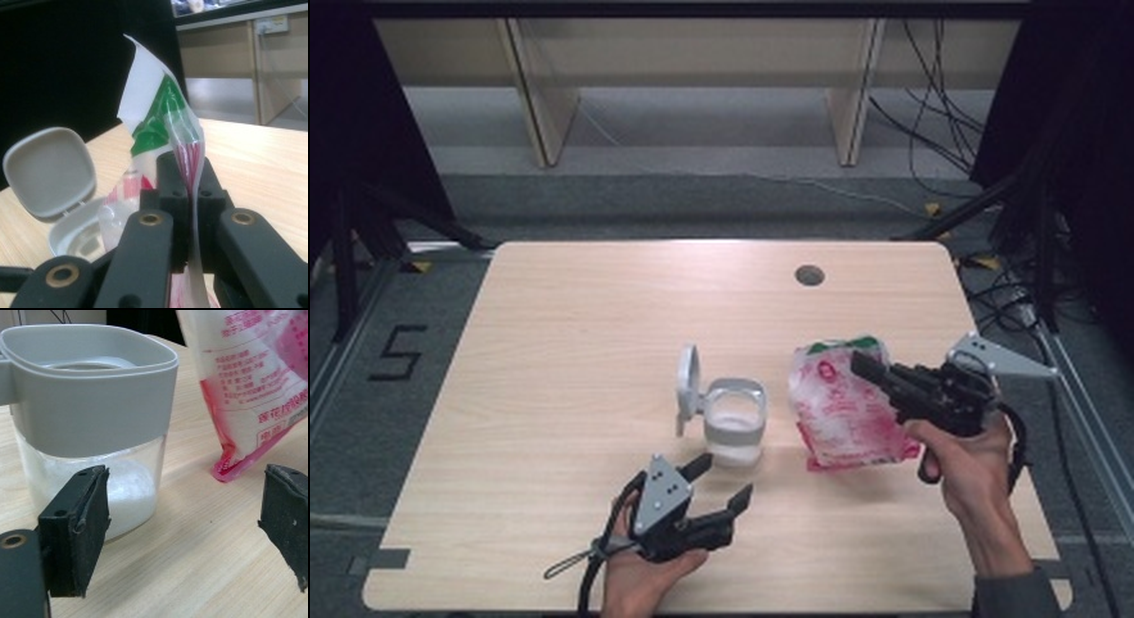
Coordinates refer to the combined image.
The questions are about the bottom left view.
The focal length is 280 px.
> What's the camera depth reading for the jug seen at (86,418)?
Approx. 112 mm.
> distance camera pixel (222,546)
Approx. 172 mm.
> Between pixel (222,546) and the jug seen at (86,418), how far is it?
Approx. 116 mm.
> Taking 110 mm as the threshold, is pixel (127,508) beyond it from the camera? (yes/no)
Yes.
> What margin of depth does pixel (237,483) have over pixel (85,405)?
Approx. 117 mm.
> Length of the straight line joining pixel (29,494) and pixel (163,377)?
Approx. 128 mm.
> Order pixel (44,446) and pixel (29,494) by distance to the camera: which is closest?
Pixel (44,446).
